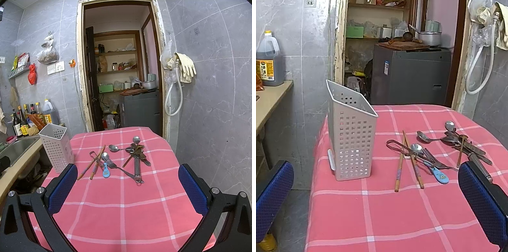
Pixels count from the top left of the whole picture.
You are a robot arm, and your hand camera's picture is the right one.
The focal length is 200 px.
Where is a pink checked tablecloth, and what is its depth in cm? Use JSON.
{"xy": [396, 236], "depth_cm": 23.9}
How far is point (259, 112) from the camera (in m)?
0.562
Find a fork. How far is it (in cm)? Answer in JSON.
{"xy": [433, 160], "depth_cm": 42.6}
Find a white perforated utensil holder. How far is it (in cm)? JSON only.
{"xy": [351, 139], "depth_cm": 32.8}
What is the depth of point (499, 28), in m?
0.791
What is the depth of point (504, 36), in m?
0.756
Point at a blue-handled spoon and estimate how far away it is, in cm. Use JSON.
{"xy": [439, 175], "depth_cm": 36.8}
